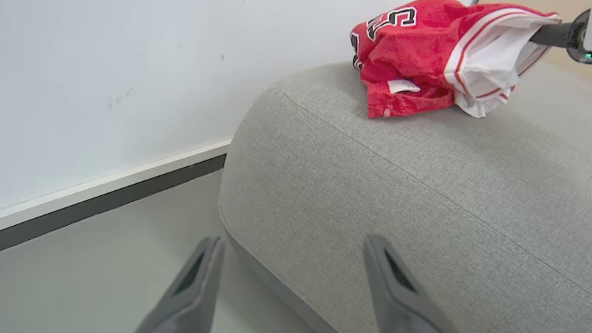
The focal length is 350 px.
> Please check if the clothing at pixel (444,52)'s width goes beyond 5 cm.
Yes
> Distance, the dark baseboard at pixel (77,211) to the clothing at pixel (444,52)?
About 58.5 cm
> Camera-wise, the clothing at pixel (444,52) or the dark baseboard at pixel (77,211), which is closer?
The clothing
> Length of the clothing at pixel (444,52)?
About 19.7 cm
